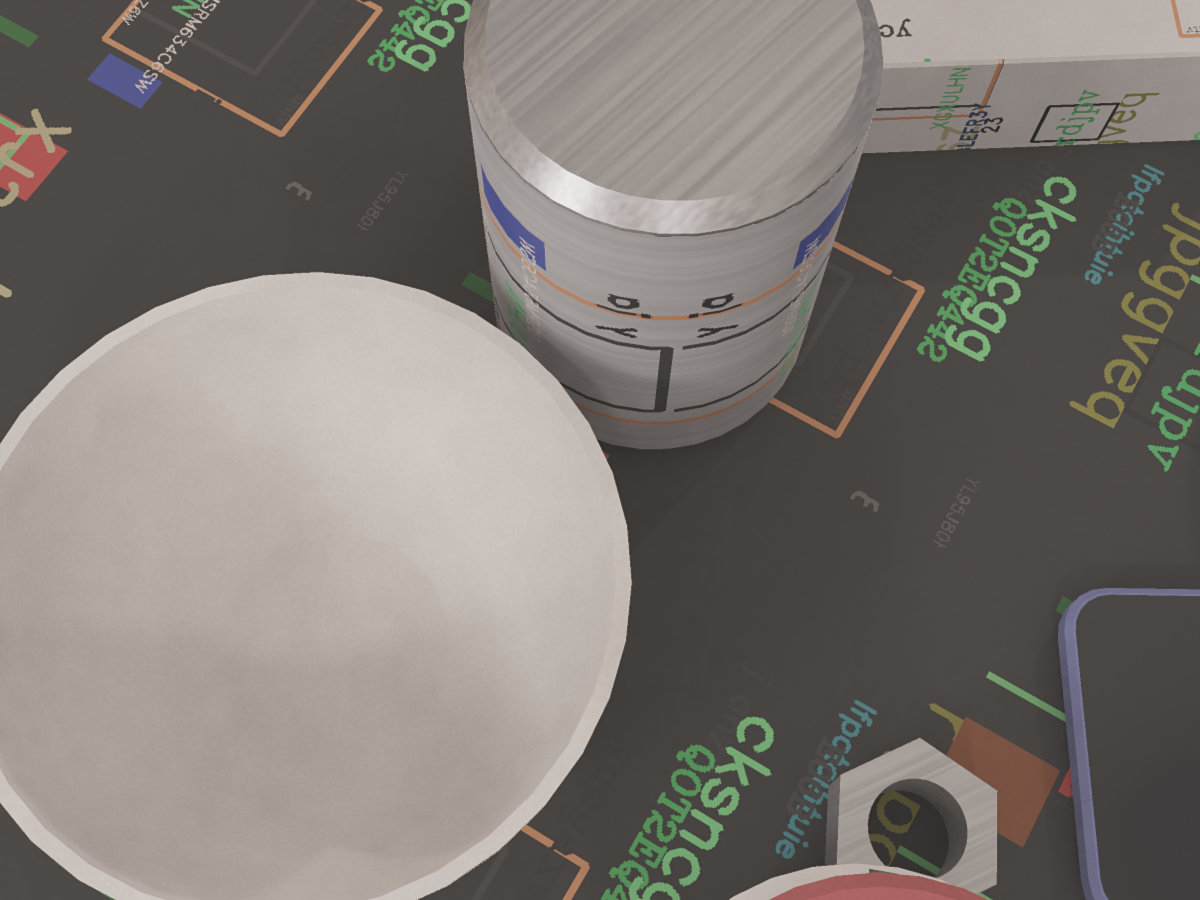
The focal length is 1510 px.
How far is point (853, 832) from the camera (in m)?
0.305
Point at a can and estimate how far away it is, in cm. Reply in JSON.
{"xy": [666, 193], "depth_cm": 25.1}
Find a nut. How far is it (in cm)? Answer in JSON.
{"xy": [931, 783], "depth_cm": 31.0}
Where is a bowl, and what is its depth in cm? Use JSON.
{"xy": [300, 596], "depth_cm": 33.5}
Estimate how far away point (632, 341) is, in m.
0.294
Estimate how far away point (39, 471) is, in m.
0.303
